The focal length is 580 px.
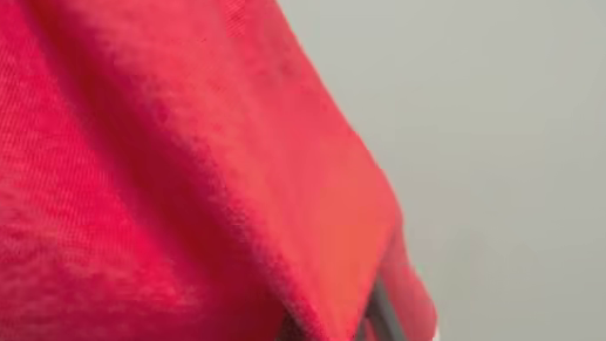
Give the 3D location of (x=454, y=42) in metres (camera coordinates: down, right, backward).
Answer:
(-0.128, 0.155, -0.613)

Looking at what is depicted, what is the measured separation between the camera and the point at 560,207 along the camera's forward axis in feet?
1.93

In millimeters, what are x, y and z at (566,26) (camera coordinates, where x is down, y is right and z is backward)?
(-133, 245, -554)

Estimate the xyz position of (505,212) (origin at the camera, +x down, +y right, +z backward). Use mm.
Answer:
(44, 221, -619)

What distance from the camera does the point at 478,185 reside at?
63.0 centimetres

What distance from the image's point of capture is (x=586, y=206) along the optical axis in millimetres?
575

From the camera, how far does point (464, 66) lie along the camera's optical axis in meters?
0.61

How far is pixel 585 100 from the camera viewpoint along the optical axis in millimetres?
559

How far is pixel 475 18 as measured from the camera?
0.60 meters

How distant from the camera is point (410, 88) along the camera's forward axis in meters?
0.65

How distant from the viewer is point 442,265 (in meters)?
0.67

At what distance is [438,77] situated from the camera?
630mm
